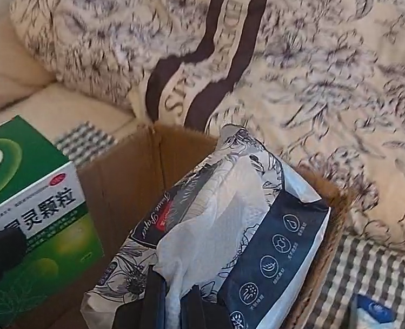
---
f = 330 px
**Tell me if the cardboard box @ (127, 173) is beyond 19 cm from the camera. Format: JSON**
{"estimate": true}

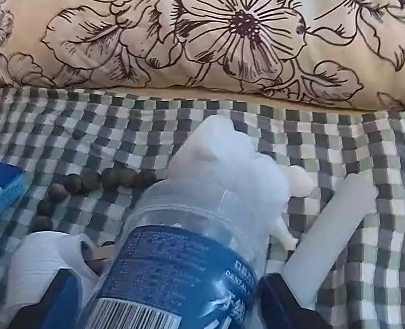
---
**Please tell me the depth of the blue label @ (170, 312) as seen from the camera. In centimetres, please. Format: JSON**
{"estimate_cm": 8.6}

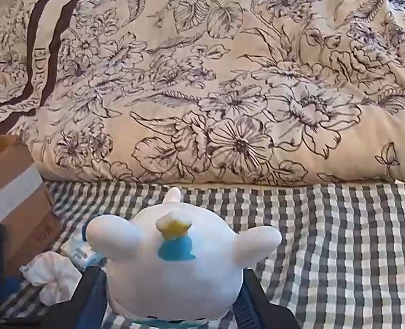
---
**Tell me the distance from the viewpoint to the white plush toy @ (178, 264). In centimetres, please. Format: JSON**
{"estimate_cm": 8.5}

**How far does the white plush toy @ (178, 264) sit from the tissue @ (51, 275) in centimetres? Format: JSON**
{"estimate_cm": 31.1}

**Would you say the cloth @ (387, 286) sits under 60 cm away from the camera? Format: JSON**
{"estimate": true}

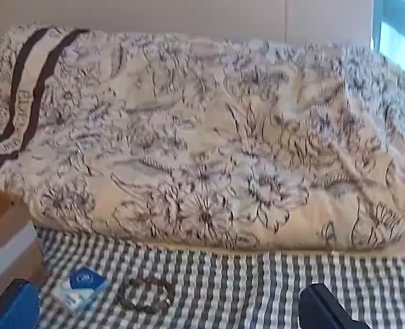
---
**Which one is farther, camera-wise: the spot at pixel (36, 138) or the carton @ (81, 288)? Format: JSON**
{"estimate": "spot at pixel (36, 138)"}

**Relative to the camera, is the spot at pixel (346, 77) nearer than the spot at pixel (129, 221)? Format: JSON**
{"estimate": false}

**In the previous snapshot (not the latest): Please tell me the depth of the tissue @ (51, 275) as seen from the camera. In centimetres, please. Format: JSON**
{"estimate_cm": 33.3}

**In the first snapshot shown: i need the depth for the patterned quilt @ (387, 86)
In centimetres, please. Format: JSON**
{"estimate_cm": 52.7}

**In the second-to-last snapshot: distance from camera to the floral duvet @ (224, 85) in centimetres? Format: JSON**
{"estimate_cm": 53.5}

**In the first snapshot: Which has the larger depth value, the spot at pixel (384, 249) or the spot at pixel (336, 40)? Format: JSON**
{"estimate": "spot at pixel (336, 40)"}

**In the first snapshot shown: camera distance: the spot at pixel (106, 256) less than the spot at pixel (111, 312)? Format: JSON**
{"estimate": false}

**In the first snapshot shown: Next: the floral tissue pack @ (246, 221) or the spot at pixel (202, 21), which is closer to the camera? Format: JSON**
{"estimate": "floral tissue pack @ (246, 221)"}

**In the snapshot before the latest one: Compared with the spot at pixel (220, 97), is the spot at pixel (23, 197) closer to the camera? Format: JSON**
{"estimate": true}

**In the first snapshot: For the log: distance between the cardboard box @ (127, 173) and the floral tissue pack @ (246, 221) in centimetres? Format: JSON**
{"estimate_cm": 22.8}

